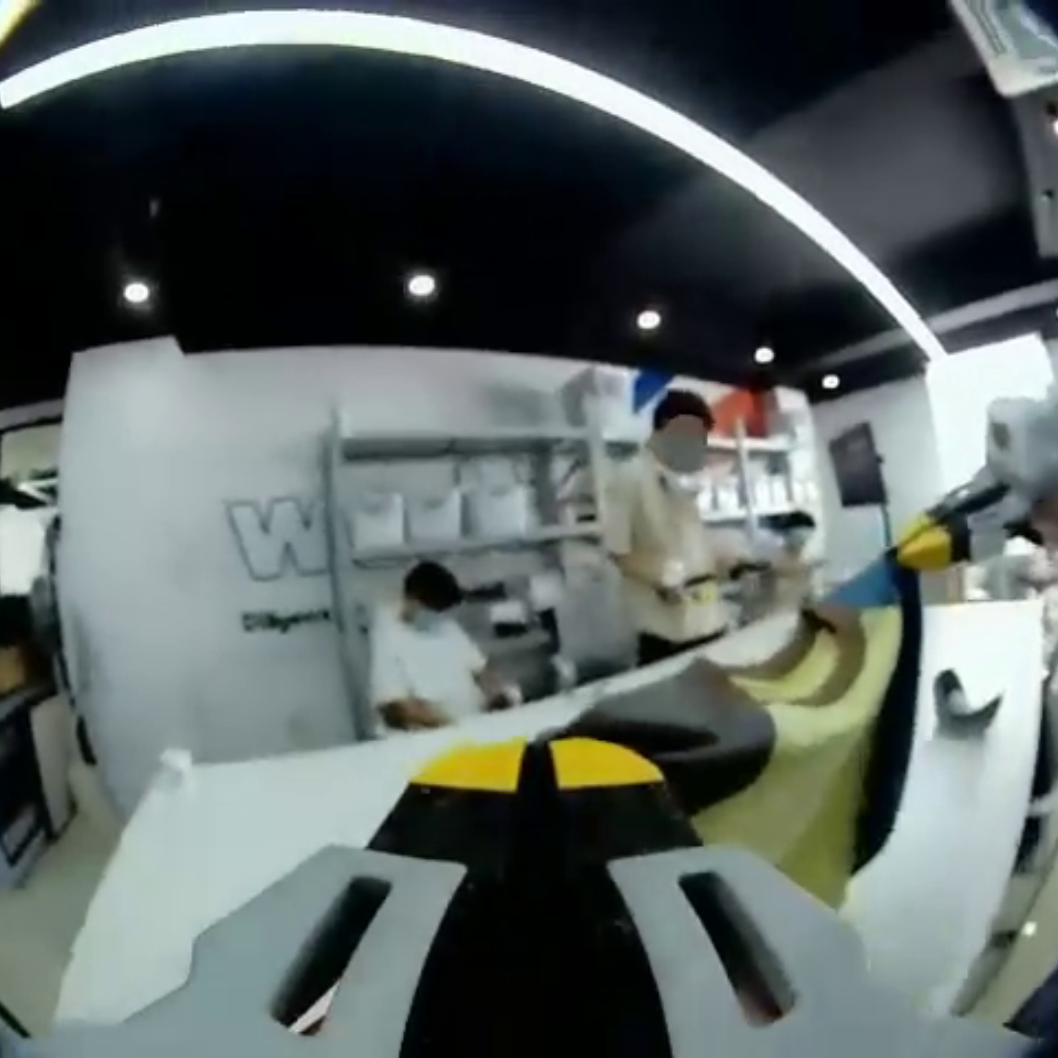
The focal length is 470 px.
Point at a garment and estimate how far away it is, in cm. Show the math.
Location: (653, 523)
Edges: (632, 459), (689, 639)
Size in pixels = sqrt((689 - 632)^2 + (639 - 459)^2) = 189 px
True size ≈ 70.9 cm
Distance from the camera = focal length * true size / size in pixels = 470 * 70.9 / 189 = 176.3 cm
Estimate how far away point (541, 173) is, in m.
1.963
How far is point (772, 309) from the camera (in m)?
3.410
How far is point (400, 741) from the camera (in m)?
1.046
